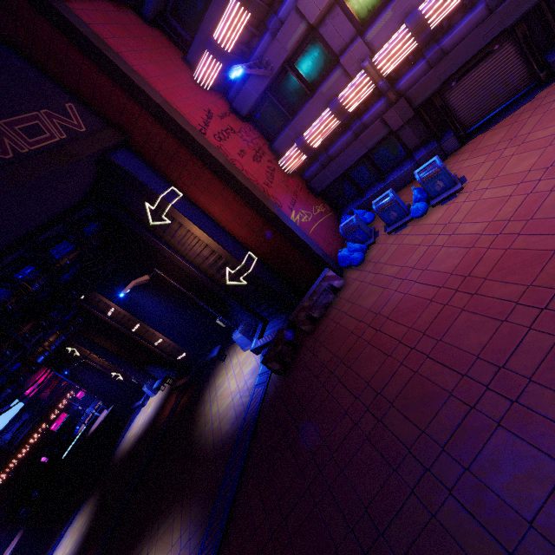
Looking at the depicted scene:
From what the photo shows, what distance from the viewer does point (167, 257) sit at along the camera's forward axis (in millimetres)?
13227

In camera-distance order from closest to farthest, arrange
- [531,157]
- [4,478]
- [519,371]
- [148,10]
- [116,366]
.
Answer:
[519,371] < [531,157] < [148,10] < [116,366] < [4,478]

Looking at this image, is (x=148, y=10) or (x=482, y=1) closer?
(x=482, y=1)

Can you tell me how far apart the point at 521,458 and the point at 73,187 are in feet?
42.0

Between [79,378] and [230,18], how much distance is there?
34.1 metres

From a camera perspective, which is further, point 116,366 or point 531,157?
point 116,366

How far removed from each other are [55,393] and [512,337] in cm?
4451

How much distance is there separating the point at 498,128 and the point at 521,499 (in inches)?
436

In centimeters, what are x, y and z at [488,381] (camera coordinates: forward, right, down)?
(493, 375, 186)

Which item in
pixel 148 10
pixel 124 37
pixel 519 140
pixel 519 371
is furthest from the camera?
pixel 148 10

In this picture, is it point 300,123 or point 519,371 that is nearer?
point 519,371

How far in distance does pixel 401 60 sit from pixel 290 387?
1167 cm

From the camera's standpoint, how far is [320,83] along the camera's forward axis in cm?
1100

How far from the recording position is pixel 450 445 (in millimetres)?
4754

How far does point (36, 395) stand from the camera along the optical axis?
32812 mm

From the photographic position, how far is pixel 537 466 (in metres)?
3.83

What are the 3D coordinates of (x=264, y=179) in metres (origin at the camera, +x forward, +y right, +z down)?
(11.06, -0.54, -3.92)

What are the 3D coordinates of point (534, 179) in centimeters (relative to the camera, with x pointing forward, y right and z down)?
(705, 653, -248)

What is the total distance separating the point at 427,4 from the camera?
324 inches

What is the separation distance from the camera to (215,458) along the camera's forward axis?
9.87m

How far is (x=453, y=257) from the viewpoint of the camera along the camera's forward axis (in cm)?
746

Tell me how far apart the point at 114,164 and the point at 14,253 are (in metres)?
4.13

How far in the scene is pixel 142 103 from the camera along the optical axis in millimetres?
8734
